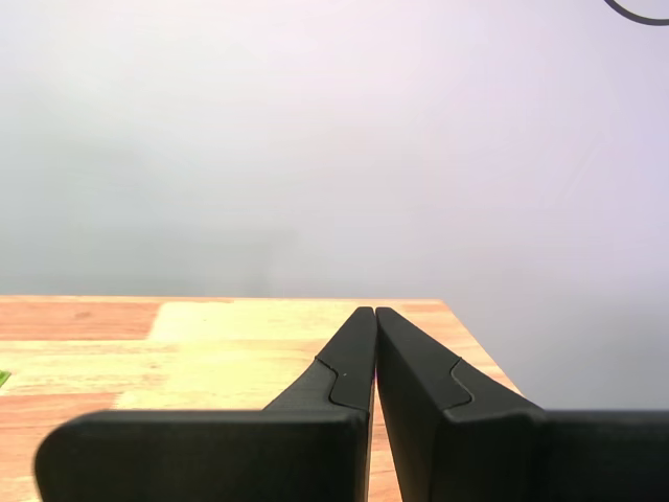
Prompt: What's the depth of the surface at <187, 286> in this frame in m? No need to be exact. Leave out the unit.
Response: 1.05

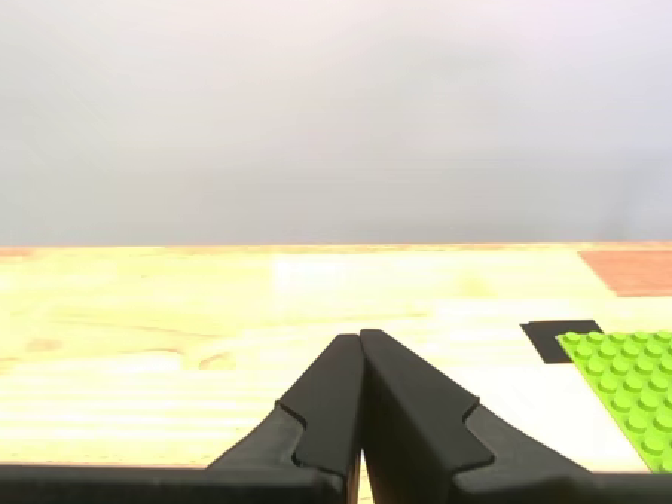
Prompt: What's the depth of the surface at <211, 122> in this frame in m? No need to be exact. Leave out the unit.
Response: 0.97

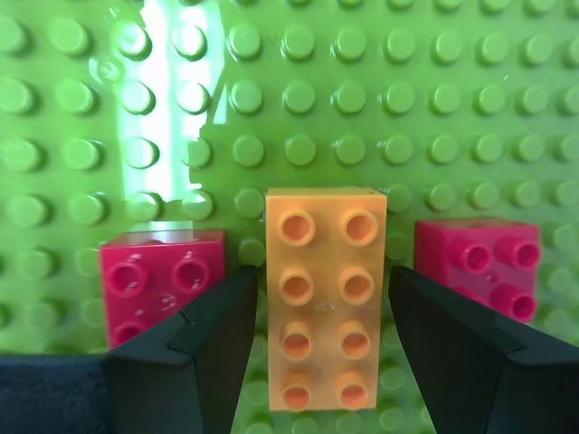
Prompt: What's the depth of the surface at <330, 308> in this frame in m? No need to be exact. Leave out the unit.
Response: 0.10

